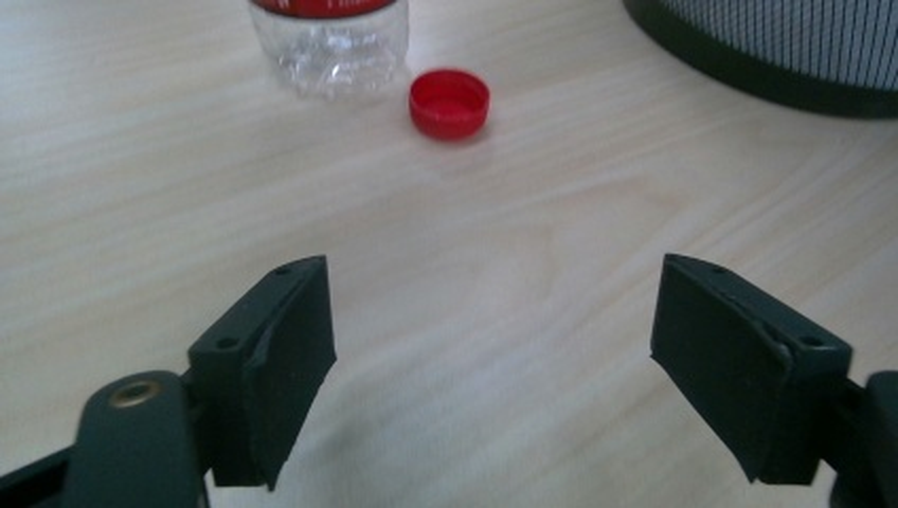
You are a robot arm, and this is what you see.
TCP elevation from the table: 0.031 m
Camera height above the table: 0.128 m
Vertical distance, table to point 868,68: 0.025 m
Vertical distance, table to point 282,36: 0.025 m
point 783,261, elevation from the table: 0.000 m
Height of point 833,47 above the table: 0.030 m
